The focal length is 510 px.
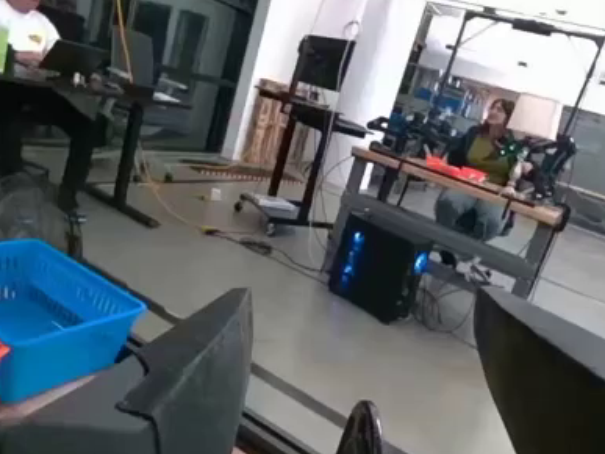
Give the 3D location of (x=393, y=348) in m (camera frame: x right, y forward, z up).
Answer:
(0.451, 2.500, -0.598)

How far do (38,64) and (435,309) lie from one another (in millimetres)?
2435

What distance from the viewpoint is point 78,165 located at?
109.75 inches

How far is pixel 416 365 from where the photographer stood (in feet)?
7.876

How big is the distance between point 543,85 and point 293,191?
7.354ft

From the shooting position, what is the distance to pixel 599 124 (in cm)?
422.9

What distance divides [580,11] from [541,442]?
4.964 meters

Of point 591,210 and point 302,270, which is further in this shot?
point 591,210

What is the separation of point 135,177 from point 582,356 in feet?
13.672

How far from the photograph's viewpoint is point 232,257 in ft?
10.278

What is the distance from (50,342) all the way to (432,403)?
6.596ft

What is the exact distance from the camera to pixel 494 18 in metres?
3.973

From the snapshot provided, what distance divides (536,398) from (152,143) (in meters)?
4.850

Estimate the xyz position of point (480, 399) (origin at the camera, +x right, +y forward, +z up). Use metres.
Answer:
(0.797, 2.236, -0.770)

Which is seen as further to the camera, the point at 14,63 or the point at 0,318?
the point at 14,63

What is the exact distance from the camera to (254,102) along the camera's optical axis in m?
5.028

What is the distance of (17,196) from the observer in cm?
177.0

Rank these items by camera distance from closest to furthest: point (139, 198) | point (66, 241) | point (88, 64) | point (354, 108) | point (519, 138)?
1. point (66, 241)
2. point (88, 64)
3. point (519, 138)
4. point (139, 198)
5. point (354, 108)

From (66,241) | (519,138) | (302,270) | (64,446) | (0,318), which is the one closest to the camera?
(64,446)

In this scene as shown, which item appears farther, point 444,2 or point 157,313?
point 444,2

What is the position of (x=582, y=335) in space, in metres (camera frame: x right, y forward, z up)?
(0.045, 0.079, -0.017)

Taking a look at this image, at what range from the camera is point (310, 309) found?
2704mm

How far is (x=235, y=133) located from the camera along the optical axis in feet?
16.581
